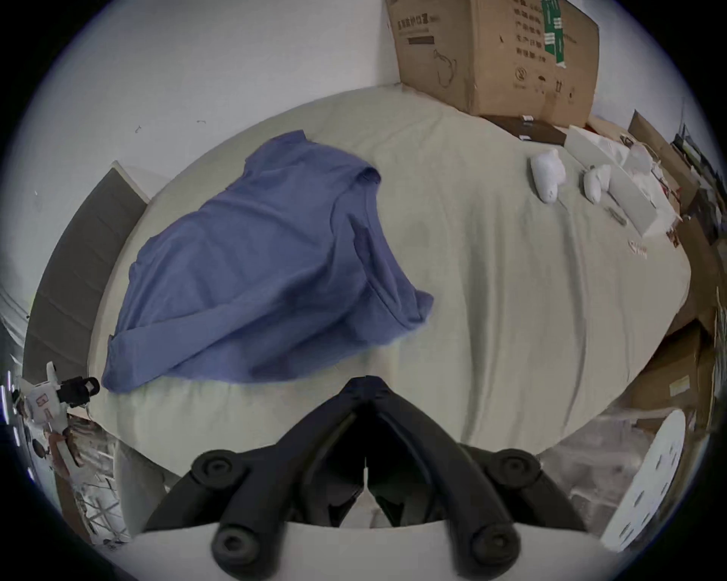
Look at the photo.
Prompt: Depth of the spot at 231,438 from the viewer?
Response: That's 15.2 cm.

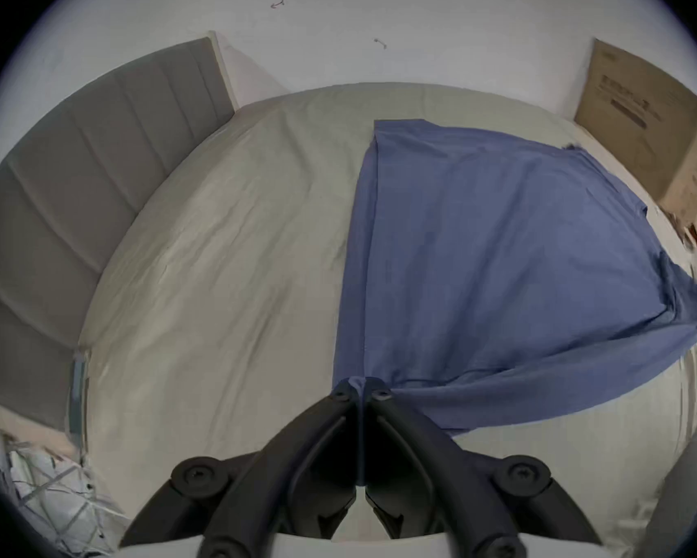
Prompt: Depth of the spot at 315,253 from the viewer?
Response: That's 22.9 cm.

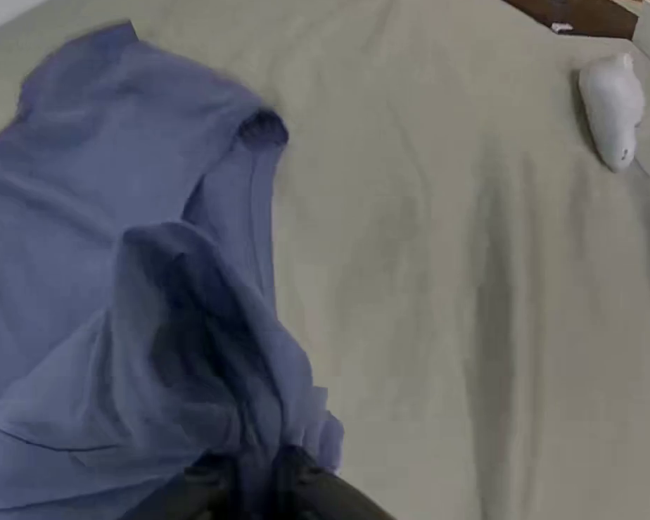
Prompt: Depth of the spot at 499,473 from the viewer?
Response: That's 15.0 cm.

